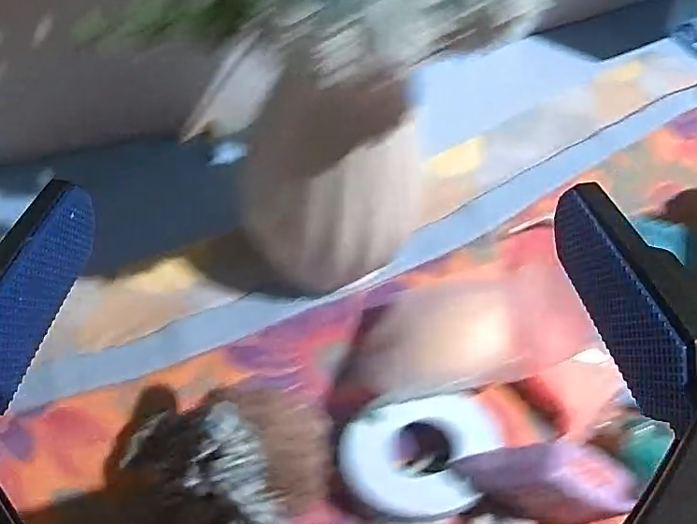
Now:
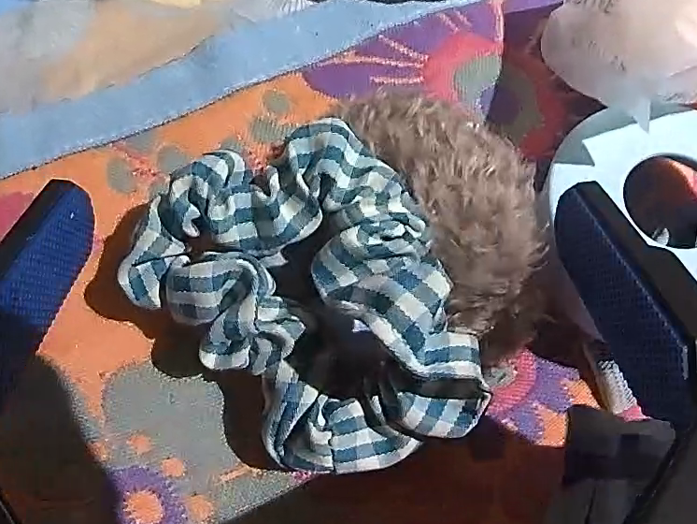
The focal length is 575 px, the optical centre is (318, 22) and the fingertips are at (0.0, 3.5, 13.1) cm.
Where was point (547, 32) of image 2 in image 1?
[373, 334]
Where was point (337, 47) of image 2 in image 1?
[248, 331]
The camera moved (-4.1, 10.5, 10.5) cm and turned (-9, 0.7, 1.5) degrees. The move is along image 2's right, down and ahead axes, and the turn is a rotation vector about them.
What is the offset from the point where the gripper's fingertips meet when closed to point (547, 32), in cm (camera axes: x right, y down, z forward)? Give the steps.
Same point in image 1: (373, 334)
Lens distortion: too large to triangulate
Depth by eye ≈ 16.6 cm
Right of the camera ≈ 7.0 cm
Down from the camera ≈ 0.3 cm
From the fingertips = (right, down, depth) - fingertips = (7.0, 0.3, 16.6) - (0.0, 3.5, 13.1) = (7.0, -3.2, 3.5) cm
Would the fingertips close on that exact spot? no
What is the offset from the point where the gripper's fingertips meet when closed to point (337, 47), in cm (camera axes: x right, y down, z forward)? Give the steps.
Same point in image 1: (248, 331)
Lens distortion: too large to triangulate
Depth by eye ≈ 17.1 cm
Right of the camera = (x - centre x) * depth / focal length = (337 - 318) * 17.1 / 575 = 0.6 cm
Down from the camera = (y - centre y) * depth / focal length = (47 - 22) * 17.1 / 575 = 0.7 cm
From the fingertips = (right, down, depth) - fingertips = (0.6, 0.7, 17.1) - (0.0, 3.5, 13.1) = (0.6, -2.8, 4.0) cm
Would the fingertips close on that exact spot? no
